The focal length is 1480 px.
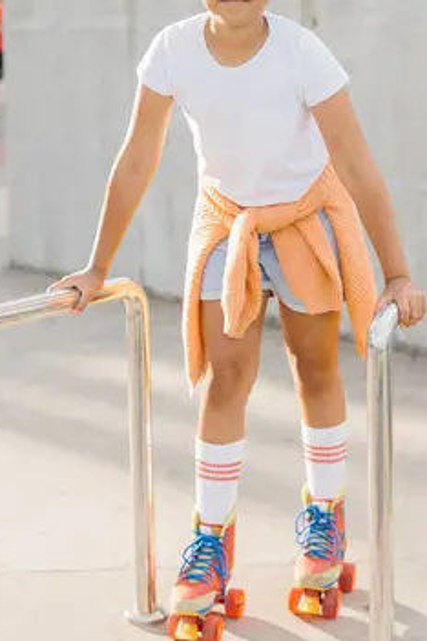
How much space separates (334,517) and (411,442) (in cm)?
140

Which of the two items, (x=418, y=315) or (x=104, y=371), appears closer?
(x=418, y=315)

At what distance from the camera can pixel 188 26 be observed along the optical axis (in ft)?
10.8

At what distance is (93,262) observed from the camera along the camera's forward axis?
3.26m

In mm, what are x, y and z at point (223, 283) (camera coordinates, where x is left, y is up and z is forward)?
(-22, 81, 3276)

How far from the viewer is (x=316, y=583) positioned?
3422mm

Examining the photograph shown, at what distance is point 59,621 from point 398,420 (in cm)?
194

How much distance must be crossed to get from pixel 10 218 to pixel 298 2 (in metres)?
2.61

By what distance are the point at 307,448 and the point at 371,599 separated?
0.62 metres

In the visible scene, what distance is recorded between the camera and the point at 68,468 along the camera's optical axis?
15.3 ft

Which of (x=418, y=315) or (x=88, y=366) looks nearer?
(x=418, y=315)

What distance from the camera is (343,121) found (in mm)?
3171

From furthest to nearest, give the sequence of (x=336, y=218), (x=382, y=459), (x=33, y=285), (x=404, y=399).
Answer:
(x=33, y=285)
(x=404, y=399)
(x=336, y=218)
(x=382, y=459)

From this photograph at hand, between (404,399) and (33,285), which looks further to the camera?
(33,285)

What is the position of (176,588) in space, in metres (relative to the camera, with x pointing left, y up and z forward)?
(0.08, -0.60, 3.34)

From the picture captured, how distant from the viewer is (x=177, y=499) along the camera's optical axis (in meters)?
4.36

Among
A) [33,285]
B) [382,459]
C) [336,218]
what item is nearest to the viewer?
[382,459]

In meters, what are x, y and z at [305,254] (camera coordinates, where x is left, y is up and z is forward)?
(-0.21, 0.15, 3.33)

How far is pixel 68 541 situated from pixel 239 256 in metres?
1.16

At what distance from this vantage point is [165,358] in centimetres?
603

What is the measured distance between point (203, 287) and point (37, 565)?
95cm

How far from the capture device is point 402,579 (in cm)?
369

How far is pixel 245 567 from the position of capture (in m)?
3.80
